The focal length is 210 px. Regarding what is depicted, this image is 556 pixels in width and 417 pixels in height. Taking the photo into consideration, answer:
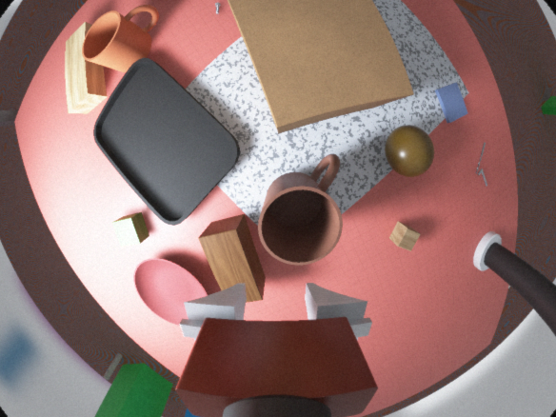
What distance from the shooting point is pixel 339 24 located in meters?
0.13

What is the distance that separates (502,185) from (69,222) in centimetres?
91.9

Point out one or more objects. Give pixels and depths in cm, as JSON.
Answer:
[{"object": "block", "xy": [233, 256], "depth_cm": 24.2}, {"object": "box", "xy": [317, 49], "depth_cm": 13.8}, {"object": "ball", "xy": [409, 150], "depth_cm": 19.7}, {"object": "mug", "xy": [301, 215], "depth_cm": 28.0}, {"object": "tray", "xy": [164, 142], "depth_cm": 25.3}, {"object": "bowl", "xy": [166, 287], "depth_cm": 32.4}]

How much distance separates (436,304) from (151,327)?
0.65 meters

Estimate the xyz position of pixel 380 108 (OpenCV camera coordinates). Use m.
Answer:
(0.137, -0.135, 0.238)

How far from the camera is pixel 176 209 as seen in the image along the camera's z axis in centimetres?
28.1

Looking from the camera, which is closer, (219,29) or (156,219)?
(219,29)

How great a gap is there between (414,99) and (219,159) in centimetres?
28.8

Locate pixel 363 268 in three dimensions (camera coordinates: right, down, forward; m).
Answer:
(0.136, 0.096, 0.309)

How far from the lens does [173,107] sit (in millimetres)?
239

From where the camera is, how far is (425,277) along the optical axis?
0.32 metres

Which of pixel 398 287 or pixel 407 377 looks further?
pixel 407 377

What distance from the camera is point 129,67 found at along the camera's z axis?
20.6 centimetres

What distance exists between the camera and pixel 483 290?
0.34 meters

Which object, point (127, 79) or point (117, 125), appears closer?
point (127, 79)

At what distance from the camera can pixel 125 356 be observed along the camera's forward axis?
4.880 feet

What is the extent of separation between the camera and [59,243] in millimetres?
315

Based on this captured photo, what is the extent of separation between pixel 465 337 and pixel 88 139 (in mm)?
1098
